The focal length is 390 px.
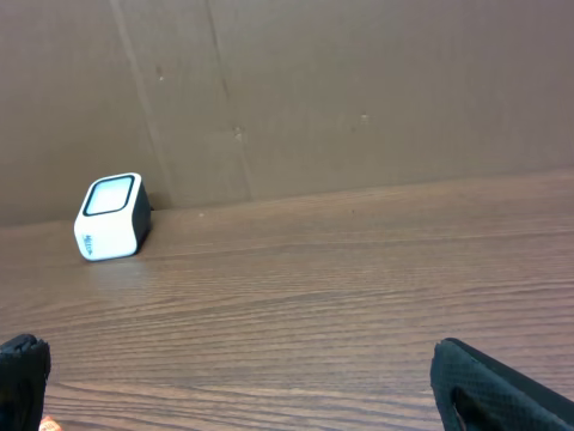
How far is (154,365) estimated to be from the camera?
35.0 cm

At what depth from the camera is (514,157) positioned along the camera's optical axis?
58.6 centimetres

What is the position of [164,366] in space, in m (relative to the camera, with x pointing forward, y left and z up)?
(0.347, 0.113, -0.139)

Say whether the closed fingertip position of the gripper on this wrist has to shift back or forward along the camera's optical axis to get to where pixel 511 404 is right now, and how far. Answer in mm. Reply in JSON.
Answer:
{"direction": "back", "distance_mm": 21}

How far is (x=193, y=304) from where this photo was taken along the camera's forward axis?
1.391 feet

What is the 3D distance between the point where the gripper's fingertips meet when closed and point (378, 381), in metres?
0.245

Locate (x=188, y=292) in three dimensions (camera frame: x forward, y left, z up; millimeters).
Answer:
(446, 116, -90)

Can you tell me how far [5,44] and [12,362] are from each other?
0.730 meters

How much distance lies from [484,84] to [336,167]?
225 millimetres

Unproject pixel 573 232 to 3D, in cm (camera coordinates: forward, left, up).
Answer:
(44.5, -30.4, -1.8)

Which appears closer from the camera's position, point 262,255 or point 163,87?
point 262,255

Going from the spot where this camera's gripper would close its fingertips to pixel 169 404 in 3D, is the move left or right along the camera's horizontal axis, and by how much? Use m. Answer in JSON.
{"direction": "left", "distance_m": 0.087}

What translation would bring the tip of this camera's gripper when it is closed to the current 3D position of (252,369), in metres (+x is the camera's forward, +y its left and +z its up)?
(0.237, 0.020, -0.097)

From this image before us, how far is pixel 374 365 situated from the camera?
321 millimetres

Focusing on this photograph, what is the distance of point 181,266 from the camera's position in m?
0.502

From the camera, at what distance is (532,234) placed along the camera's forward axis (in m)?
0.453

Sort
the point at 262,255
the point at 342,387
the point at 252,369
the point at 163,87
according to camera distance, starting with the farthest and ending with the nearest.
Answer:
the point at 163,87 > the point at 262,255 > the point at 252,369 > the point at 342,387

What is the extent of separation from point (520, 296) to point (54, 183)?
754 millimetres

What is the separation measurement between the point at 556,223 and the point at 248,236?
1.204 feet

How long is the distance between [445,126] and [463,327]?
329 mm

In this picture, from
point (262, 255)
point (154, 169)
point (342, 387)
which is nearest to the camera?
point (342, 387)

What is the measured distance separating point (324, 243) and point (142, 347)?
9.74 inches

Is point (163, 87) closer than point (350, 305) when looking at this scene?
No

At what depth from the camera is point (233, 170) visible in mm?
646

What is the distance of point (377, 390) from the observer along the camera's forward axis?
29.9 centimetres

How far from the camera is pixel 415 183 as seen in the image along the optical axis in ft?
2.024
